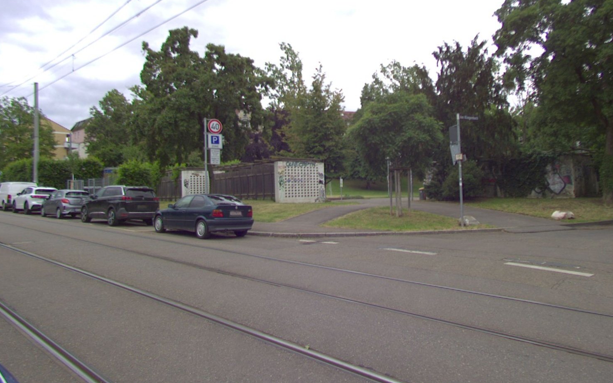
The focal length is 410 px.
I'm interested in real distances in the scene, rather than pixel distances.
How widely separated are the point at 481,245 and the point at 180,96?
47.7ft

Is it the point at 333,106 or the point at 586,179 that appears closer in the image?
the point at 586,179

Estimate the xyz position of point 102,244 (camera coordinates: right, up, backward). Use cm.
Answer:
(-585, -148, -1238)

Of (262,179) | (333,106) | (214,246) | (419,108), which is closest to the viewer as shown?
(214,246)

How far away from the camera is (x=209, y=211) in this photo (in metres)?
12.9

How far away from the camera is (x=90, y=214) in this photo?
1889cm

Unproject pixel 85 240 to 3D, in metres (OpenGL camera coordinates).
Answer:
(-6.96, -1.49, -13.63)

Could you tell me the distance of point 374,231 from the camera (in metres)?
13.8

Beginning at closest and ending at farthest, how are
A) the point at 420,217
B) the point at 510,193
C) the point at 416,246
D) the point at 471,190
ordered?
the point at 416,246, the point at 420,217, the point at 471,190, the point at 510,193

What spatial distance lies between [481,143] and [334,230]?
39.5 feet

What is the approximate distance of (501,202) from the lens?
857 inches

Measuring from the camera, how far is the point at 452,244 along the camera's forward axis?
1110cm

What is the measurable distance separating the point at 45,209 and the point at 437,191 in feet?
71.4

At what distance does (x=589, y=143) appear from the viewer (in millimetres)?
29632

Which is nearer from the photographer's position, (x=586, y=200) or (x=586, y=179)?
(x=586, y=200)

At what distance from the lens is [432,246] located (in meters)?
10.9

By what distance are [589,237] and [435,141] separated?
19.2 ft

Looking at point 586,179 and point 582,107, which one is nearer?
point 582,107

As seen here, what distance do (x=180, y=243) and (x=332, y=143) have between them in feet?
81.5

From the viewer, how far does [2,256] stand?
1062 centimetres

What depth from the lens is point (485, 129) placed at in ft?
75.2

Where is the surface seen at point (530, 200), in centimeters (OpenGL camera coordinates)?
(1234, -50, -2215)

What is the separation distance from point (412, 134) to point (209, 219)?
7641mm
